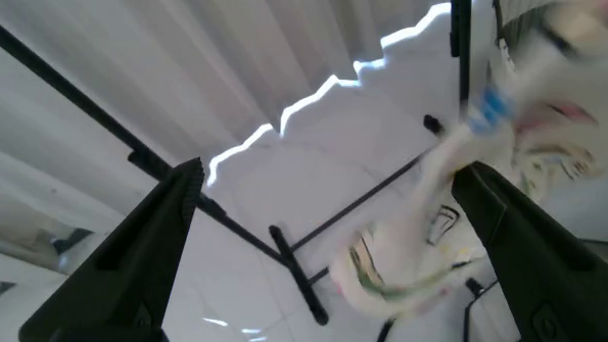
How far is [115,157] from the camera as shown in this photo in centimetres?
142.3

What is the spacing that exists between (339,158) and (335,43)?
0.526 meters

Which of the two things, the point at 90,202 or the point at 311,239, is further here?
the point at 90,202

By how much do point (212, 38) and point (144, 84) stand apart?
0.314m

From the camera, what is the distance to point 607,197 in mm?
929

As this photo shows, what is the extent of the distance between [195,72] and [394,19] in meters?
0.958

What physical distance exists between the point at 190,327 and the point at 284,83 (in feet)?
3.608

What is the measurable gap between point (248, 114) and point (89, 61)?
672mm

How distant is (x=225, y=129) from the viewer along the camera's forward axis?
158.6cm

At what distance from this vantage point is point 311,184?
1.325 meters

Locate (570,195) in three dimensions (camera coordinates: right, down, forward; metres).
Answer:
(0.785, 0.072, 0.966)

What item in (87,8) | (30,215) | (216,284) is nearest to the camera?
(87,8)

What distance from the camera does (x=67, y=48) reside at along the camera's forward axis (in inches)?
41.67

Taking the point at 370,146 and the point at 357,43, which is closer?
the point at 370,146

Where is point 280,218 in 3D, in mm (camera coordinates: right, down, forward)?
(-90, 188, 1289)

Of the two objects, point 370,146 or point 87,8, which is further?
point 370,146

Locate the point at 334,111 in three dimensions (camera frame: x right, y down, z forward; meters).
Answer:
(0.138, -0.263, 1.486)

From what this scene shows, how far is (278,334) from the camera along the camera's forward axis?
3.457 feet

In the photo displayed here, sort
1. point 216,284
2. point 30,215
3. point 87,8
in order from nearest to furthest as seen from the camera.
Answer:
1. point 87,8
2. point 216,284
3. point 30,215

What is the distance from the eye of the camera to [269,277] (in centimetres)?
117.3

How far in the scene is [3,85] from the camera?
105.8 cm

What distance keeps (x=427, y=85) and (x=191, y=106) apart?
3.281 feet

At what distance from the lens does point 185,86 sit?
1.351 metres
